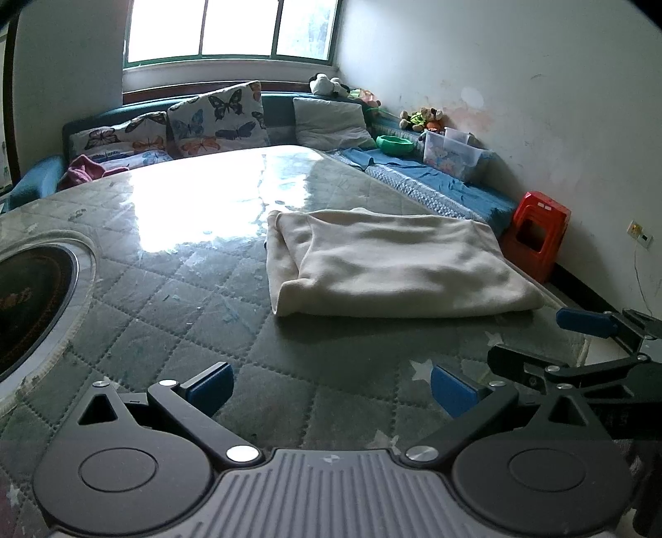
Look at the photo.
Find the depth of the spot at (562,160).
approximately 133.2 centimetres
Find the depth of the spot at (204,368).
approximately 18.3 centimetres
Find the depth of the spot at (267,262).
approximately 26.7 centimetres
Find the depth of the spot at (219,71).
approximately 193.4 centimetres
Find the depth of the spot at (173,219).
approximately 33.8 centimetres
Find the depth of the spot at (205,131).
approximately 152.1 centimetres
